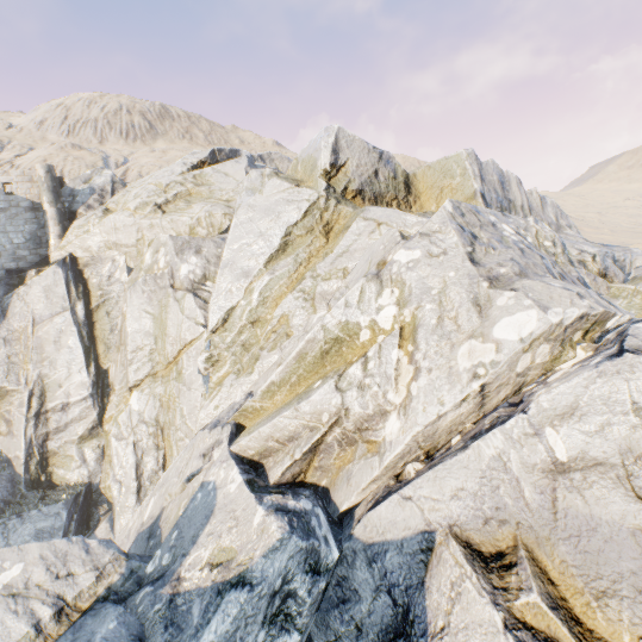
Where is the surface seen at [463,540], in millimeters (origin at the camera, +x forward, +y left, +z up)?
(5438, -2042, -3120)

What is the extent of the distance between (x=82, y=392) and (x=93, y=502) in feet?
18.5

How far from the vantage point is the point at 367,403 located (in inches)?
295

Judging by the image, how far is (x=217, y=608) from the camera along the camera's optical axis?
5478 mm

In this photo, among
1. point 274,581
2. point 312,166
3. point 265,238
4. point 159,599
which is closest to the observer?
point 274,581

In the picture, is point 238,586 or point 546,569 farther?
point 238,586

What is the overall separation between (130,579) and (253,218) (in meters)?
13.6

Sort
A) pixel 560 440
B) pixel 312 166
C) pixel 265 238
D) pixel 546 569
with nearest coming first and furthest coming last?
pixel 546 569, pixel 560 440, pixel 265 238, pixel 312 166

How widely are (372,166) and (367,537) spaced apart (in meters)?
16.0

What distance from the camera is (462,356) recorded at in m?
6.78

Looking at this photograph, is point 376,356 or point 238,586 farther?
point 376,356

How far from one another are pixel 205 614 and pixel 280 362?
7.86 m

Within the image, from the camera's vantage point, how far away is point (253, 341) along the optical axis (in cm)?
1522

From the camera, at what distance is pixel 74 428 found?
67.2 feet

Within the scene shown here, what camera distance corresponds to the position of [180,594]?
6355 millimetres

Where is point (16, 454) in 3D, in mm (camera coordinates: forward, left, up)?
(20388, 16313, -7118)

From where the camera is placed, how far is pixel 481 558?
513 centimetres

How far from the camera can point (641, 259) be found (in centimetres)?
1841

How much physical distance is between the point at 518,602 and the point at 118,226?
25.0 m

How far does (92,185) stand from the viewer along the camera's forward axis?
26722 millimetres

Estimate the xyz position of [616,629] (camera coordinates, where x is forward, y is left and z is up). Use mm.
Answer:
(4225, -3275, -3413)

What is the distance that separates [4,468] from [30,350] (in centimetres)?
636

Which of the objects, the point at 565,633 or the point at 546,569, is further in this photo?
the point at 546,569
